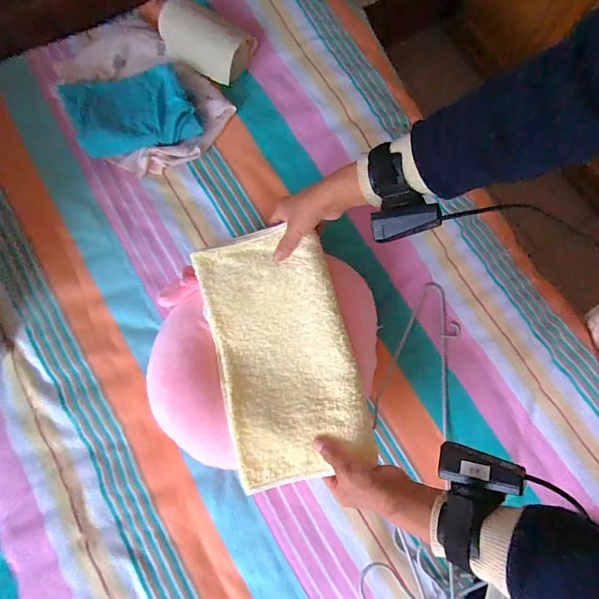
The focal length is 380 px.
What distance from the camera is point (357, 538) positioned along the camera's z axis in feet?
1.684

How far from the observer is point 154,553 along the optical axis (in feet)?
1.693

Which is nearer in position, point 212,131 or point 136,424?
point 136,424

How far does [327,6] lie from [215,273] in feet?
1.822

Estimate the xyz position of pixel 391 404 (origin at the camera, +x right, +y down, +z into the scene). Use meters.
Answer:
(0.132, 0.150, 0.549)

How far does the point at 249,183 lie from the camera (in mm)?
610

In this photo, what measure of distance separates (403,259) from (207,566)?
20.16 inches

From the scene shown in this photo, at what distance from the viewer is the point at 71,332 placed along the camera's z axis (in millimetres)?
572

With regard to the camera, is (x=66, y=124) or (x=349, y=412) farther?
(x=66, y=124)

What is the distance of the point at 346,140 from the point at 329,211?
0.256 meters

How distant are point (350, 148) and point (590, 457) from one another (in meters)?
0.579

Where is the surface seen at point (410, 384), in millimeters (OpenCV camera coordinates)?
(161, 124, 556)

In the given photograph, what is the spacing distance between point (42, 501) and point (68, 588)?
0.376 ft

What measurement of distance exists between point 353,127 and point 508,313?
39.1 centimetres

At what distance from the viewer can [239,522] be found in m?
0.530

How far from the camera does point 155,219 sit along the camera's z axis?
1.999 feet

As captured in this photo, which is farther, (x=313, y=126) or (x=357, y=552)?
(x=313, y=126)

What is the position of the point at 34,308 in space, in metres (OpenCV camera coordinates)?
(-0.393, 0.013, 0.569)

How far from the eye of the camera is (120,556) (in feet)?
1.681

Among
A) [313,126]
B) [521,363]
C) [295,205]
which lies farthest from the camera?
[313,126]

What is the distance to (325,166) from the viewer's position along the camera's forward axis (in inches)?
24.58

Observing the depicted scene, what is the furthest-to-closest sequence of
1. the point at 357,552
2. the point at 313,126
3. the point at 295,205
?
the point at 313,126, the point at 357,552, the point at 295,205

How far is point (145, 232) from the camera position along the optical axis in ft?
1.980
